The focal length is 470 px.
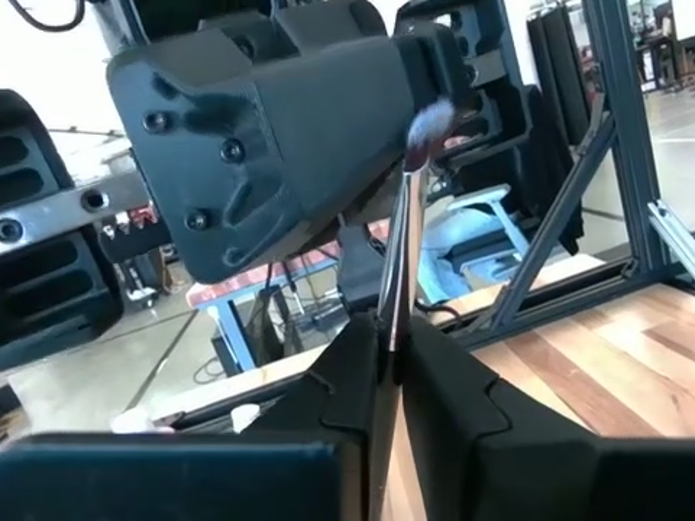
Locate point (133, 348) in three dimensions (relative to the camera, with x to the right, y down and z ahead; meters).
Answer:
(-1.987, 0.816, 4.336)

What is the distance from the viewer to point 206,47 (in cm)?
11.2

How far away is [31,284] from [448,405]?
0.112 m

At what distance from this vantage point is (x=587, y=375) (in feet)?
1.627

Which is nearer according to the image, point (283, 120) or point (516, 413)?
point (516, 413)

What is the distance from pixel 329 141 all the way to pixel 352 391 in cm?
4.5

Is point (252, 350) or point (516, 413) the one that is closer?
point (516, 413)

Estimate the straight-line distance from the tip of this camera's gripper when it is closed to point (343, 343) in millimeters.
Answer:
24

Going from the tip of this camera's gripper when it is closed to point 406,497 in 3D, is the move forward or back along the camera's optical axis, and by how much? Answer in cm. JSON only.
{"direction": "forward", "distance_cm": 30.9}

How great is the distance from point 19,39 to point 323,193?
4.961 metres

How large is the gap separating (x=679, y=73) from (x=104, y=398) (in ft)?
20.007

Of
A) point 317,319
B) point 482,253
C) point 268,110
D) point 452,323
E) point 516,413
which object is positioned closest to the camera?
point 516,413

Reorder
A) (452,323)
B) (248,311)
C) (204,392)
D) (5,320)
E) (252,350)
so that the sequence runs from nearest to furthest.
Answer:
(5,320) → (452,323) → (204,392) → (252,350) → (248,311)

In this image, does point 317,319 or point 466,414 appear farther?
point 317,319

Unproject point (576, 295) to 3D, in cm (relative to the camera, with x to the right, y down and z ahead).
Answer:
(31.2, 4.8, 63.4)

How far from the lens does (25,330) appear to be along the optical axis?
0.385 ft

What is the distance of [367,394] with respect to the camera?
6.9 centimetres

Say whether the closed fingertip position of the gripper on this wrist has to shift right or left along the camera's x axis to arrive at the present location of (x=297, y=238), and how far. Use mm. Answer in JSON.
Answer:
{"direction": "left", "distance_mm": 22}

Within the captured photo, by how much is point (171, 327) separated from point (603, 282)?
452.8 cm

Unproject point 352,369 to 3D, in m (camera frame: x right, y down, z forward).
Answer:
(0.001, 0.018, 0.077)

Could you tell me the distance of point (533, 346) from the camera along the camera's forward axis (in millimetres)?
585

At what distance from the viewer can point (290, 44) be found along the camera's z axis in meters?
0.121

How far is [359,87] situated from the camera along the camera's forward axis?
0.270 ft

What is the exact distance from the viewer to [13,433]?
129.40 inches

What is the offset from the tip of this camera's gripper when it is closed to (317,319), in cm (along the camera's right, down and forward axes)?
(-18.3, 32.2, 262.2)

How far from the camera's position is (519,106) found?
17.0cm

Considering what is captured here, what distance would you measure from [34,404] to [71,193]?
451.7 cm
